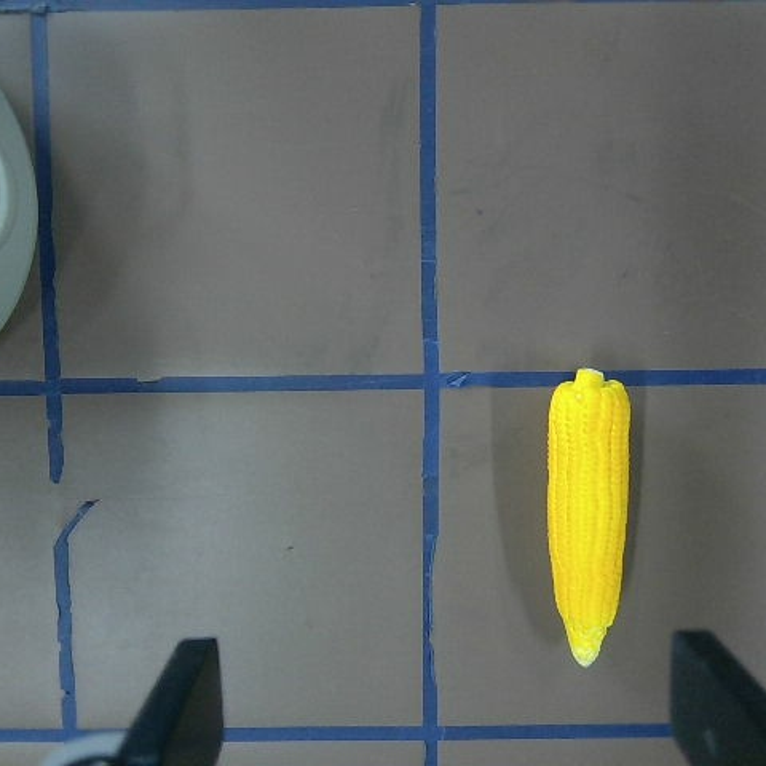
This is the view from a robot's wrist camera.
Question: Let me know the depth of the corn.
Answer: 0.436m.

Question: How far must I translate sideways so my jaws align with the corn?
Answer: Right 0.105m.

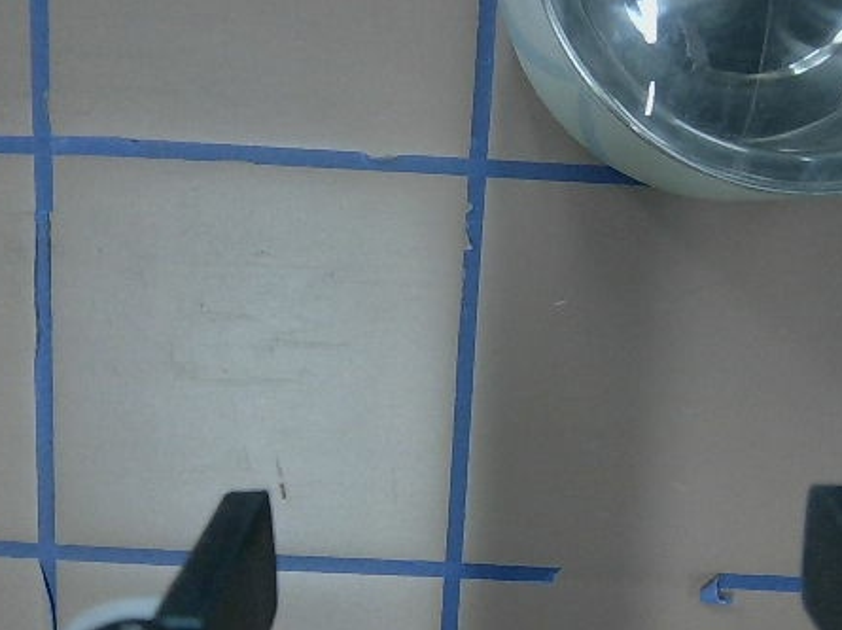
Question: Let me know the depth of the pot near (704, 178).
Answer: 0.368m.

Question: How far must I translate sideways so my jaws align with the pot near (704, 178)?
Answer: Right 0.080m.

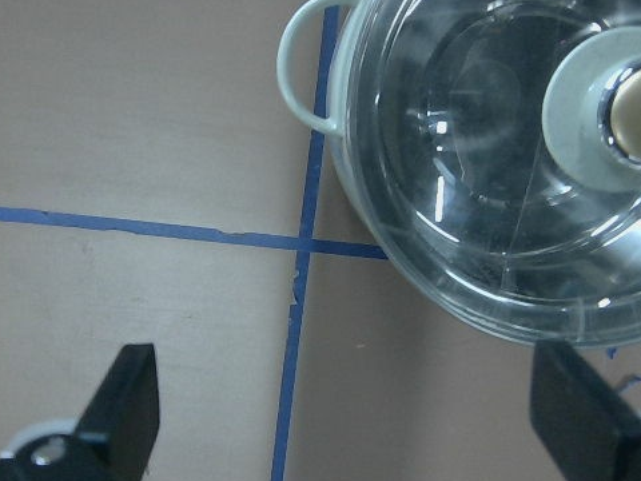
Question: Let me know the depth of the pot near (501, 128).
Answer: 0.383m.

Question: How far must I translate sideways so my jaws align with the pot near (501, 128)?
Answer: Right 0.108m.

